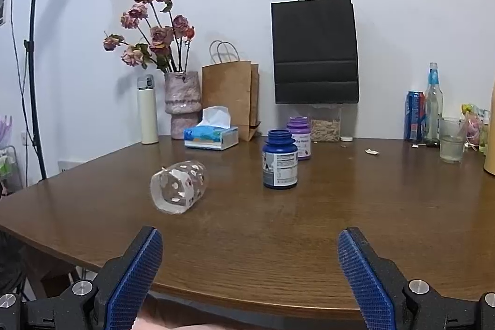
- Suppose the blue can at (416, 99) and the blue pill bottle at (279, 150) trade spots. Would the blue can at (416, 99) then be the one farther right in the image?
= no
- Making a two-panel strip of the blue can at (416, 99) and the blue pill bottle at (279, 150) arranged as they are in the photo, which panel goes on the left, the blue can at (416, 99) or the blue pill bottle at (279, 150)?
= the blue pill bottle
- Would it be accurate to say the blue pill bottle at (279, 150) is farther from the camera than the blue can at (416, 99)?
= no
